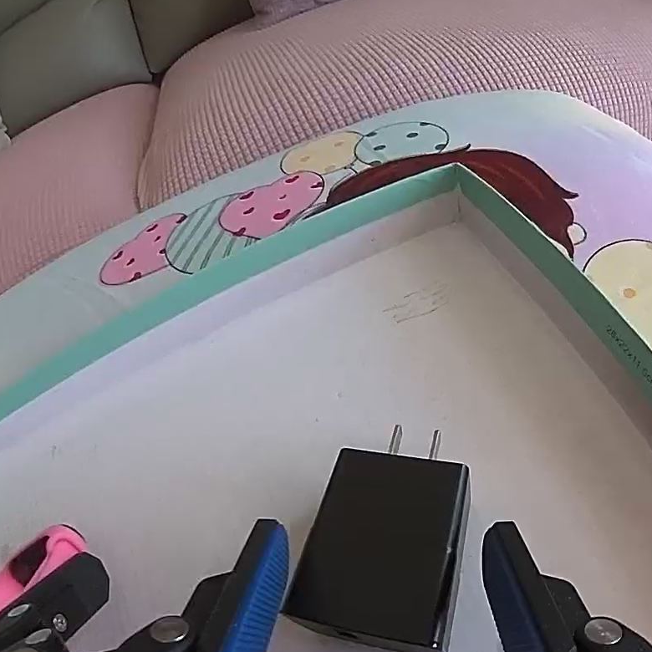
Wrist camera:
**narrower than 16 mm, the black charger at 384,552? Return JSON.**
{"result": false}

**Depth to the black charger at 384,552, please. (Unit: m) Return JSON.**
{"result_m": 0.124}

